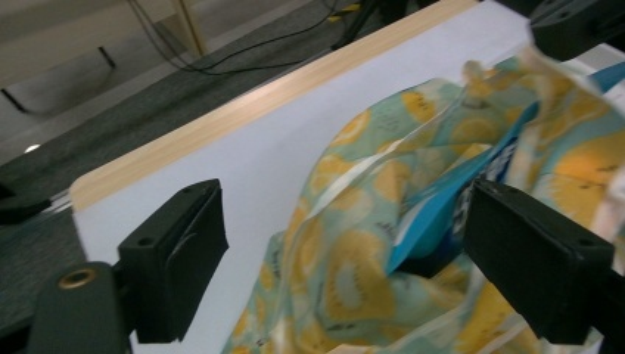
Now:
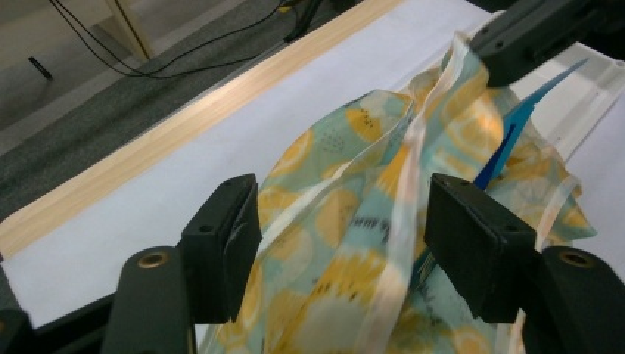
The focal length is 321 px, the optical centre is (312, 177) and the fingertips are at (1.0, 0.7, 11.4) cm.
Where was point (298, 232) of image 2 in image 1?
[356, 191]
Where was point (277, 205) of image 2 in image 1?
[336, 170]
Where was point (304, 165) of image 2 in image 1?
[360, 139]
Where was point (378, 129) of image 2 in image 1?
[431, 111]
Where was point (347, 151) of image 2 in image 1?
[400, 129]
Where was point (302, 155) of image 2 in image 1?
[360, 130]
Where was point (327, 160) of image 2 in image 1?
[382, 136]
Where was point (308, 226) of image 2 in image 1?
[366, 187]
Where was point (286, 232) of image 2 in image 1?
[345, 192]
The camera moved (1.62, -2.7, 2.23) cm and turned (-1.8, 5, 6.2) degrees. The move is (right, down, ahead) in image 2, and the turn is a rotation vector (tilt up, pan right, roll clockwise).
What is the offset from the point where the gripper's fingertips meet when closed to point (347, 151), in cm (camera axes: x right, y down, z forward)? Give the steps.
Match in image 1: (400, 129)
Lens distortion: small
Corrected for the turn = (400, 129) rotated by (1.8, -5, -6.2) degrees = (365, 112)
Shift in y = 112 - 151 = -39 px
Pixels from centre = 112 - 177 = -65 px
Depth = (focal length * move down - pixels from centre * move ahead) / shift = (321 * (-2.7) - (-65) * 2.23) / (-39) = (-866.7 - (-144.95)) / (-39) = -721.75 / (-39) = 18.5 cm
Right of the camera = (x - centre x) * depth / focal length = (347 - 312) * 18.5 / 321 = 2.0 cm
Down from the camera = (y - centre y) * depth / focal length = (151 - 177) * 18.5 / 321 = -1.5 cm
Offset = (right, down, depth) - fingertips = (2.0, -1.5, 18.5) - (1.0, 0.7, 11.4) = (1.0, -2.2, 7.1) cm
If I closed now, would that point be between the fingertips? no
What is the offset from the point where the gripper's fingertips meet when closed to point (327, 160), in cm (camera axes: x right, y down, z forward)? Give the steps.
Match in image 1: (382, 136)
Lens distortion: small
Corrected for the turn = (382, 136) rotated by (1.8, -5, -6.2) degrees = (348, 121)
Shift in y = 121 - 160 = -39 px
Pixels from centre = 121 - 177 = -56 px
Depth = (focal length * move down - pixels from centre * move ahead) / shift = (321 * (-2.7) - (-56) * 2.23) / (-39) = (-866.7 - (-124.88)) / (-39) = -741.82 / (-39) = 19.0 cm
Right of the camera = (x - centre x) * depth / focal length = (327 - 312) * 19.0 / 321 = 0.9 cm
Down from the camera = (y - centre y) * depth / focal length = (160 - 177) * 19.0 / 321 = -1.0 cm
Offset = (right, down, depth) - fingertips = (0.9, -1.0, 19.0) - (1.0, 0.7, 11.4) = (-0.1, -1.7, 7.6) cm
If I closed now, would that point be between the fingertips? no
